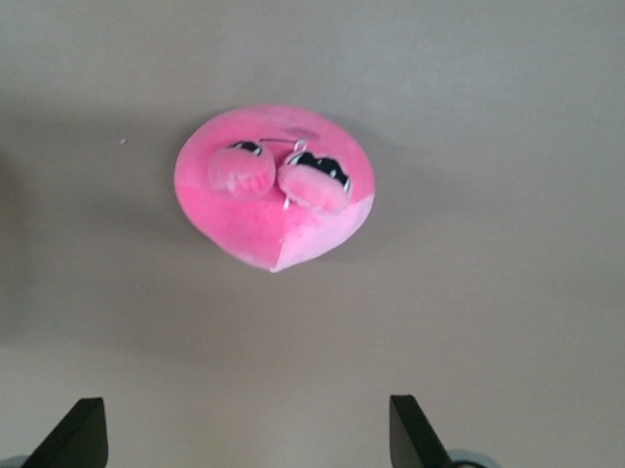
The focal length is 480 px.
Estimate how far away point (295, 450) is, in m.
0.627
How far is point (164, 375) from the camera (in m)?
0.607
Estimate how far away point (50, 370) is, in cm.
61.5
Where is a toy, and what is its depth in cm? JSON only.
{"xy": [275, 184], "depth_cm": 36.7}
